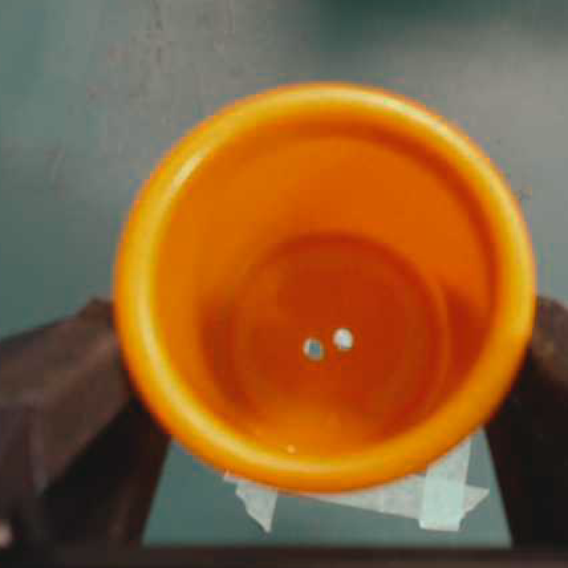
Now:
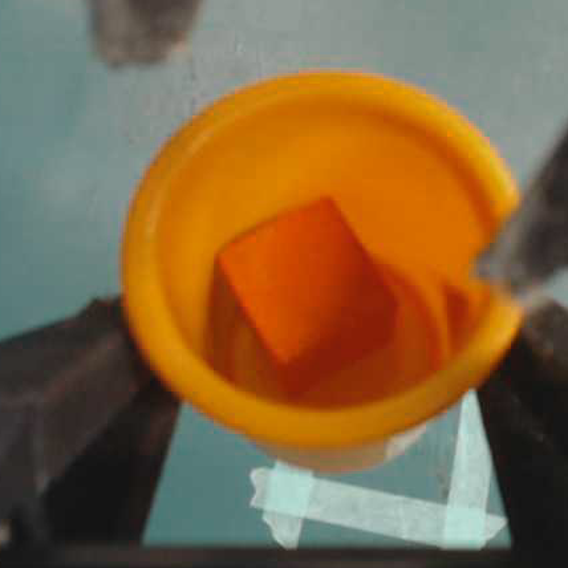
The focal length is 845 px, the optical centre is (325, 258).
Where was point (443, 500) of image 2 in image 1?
[422, 473]
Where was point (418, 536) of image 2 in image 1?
[396, 510]
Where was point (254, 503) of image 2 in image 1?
[227, 478]
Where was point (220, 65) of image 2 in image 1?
[189, 11]
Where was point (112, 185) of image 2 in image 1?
[75, 144]
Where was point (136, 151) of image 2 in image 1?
[99, 107]
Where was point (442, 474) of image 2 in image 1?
hidden
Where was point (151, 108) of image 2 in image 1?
[116, 59]
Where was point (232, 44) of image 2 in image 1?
out of view
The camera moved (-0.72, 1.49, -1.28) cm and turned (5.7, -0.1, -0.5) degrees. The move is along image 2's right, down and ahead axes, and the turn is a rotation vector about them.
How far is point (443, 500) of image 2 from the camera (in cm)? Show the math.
In image 1: (422, 473)
Lens distortion: small
Corrected for the turn = (422, 473) rotated by (-5.7, 0.1, 0.5) degrees = (424, 566)
Shift in y = 566 − 500 = 66 px
Pixels from centre = 566 − 258 = 308 px
Depth = (focal length × move down − pixels from centre × move ahead) ÷ shift = (845 × 1.49 − 308 × (-1.28)) ÷ 66 = (1259.05 − (-394.24)) ÷ 66 = 1653.29 ÷ 66 = 25.0 cm
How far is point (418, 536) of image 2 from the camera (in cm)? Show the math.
In image 1: (396, 510)
Lens distortion: small
Corrected for the turn = (396, 510) rotated by (-5.7, 0.1, 0.5) degrees = (397, 605)
Shift in y = 605 − 536 = 69 px
Pixels from centre = 605 − 258 = 347 px
Depth = (focal length × move down − pixels from centre × move ahead) ÷ shift = (845 × 1.49 − 347 × (-1.28)) ÷ 69 = (1259.05 − (-444.16)) ÷ 69 = 1703.21 ÷ 69 = 24.7 cm
